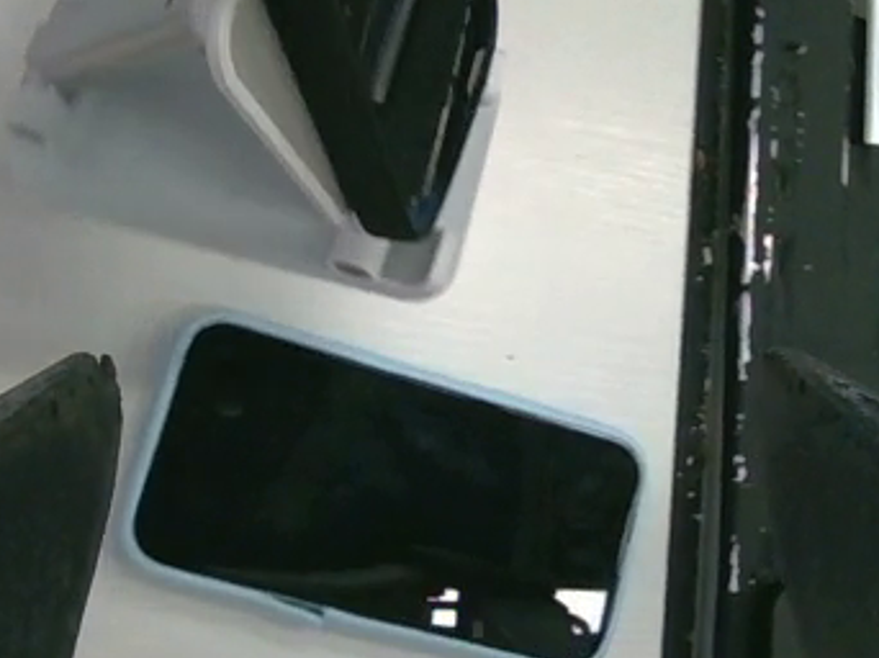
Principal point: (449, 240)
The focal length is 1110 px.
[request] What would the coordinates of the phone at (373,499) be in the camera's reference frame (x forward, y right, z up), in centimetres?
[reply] 31.9, -2.2, -7.5
